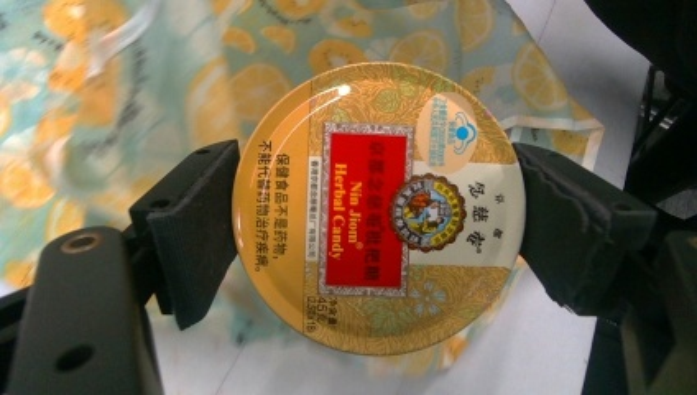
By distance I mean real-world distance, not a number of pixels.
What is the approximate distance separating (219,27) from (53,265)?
0.875 feet

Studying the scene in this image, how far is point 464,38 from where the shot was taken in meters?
0.26

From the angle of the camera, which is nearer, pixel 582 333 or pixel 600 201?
pixel 600 201

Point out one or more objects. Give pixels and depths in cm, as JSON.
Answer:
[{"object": "round candy tin", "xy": [377, 204], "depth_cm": 7.7}]

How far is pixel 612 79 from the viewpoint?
12.77 inches

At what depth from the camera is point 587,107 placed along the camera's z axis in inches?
12.14

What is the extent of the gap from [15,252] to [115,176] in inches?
2.55

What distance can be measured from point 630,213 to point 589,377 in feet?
0.76

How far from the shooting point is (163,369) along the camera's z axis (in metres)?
0.20

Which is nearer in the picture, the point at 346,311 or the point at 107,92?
the point at 346,311

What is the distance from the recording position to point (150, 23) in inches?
10.50

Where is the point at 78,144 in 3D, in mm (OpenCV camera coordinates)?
(-174, -35, 228)

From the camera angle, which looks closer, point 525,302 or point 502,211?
point 502,211

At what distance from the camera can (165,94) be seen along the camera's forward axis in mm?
250

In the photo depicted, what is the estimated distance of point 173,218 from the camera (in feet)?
0.21

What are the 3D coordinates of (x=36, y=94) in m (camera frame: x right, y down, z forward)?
(-0.206, -0.068, 0.234)

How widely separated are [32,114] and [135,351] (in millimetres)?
267

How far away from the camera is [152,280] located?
6.8cm
